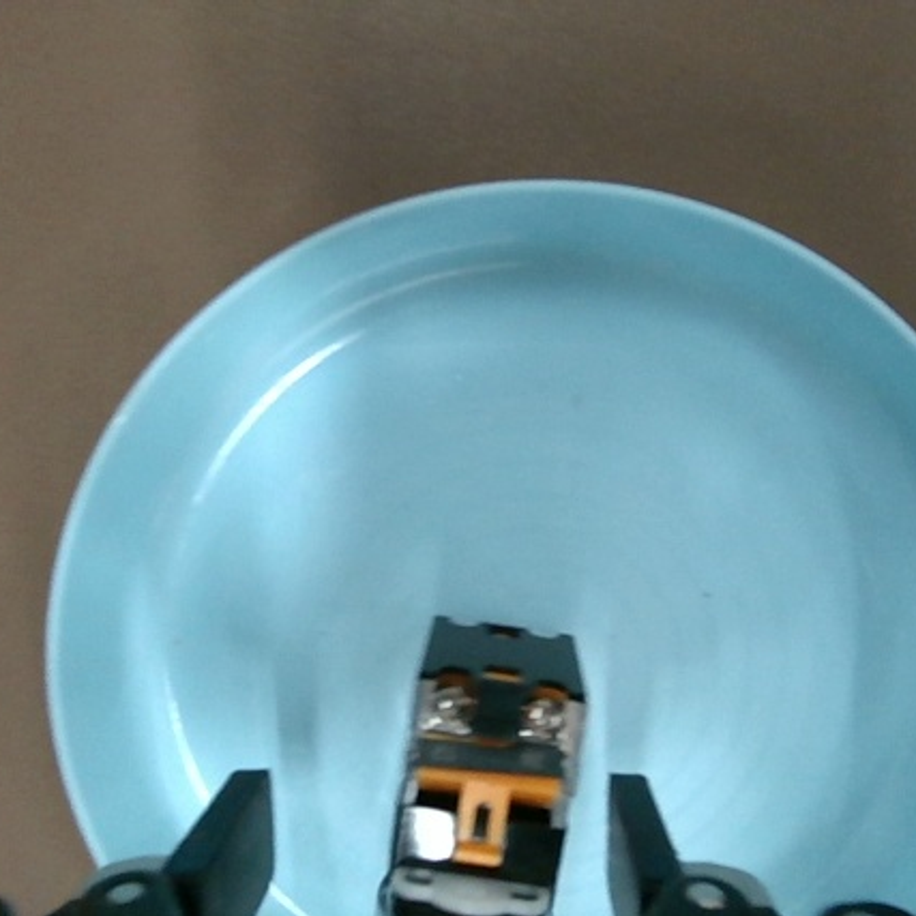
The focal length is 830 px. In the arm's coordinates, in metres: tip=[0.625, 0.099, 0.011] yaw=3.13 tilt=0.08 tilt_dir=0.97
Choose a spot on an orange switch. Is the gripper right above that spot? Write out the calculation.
Orange switch: pixel (483, 781)
Spot straight below the gripper: (437, 838)
Error right in the picture ≈ 0.011 m
Error up in the picture ≈ 0.023 m
Picture right, in the arm's axes = (cos(yaw), sin(yaw)) = (cos(3.13), sin(3.13)) = (-1.000, 0.012)
Picture up, in the arm's axes = (-sin(yaw), cos(yaw)) = (-0.012, -1.000)
Move = error right × picture right + error up × picture up = 0.011 × (-1.000, 0.012) + 0.023 × (-0.012, -1.000) = (-0.011, -0.023) m
Target = tip + move = (0.625, 0.099) + (-0.011, -0.023) = (0.614, 0.076) m
Length of the move = √((-0.011)² + (-0.023)²) = 0.025 m
Lined up (within 0.02 m)? 0.025 ≥ 0.02, so no
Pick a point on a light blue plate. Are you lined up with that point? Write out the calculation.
Light blue plate: pixel (655, 427)
Spot straight below the gripper: (437, 838)
Error right in the picture ≈ 0.043 m
Error up in the picture ≈ 0.080 m
Picture right, in the arm's axes = (cos(yaw), sin(yaw)) = (cos(3.13), sin(3.13)) = (-1.000, 0.012)
Picture up, in the arm's axes = (-sin(yaw), cos(yaw)) = (-0.012, -1.000)
Move = error right × picture right + error up × picture up = 0.043 × (-1.000, 0.012) + 0.080 × (-0.012, -1.000) = (-0.044, -0.079) m
Target = tip + move = (0.625, 0.099) + (-0.044, -0.079) = (0.581, 0.020) m
Length of the move = √((-0.044)² + (-0.079)²) = 0.090 m
Lined up (within 0.02 m)? 0.090 ≥ 0.02, so no
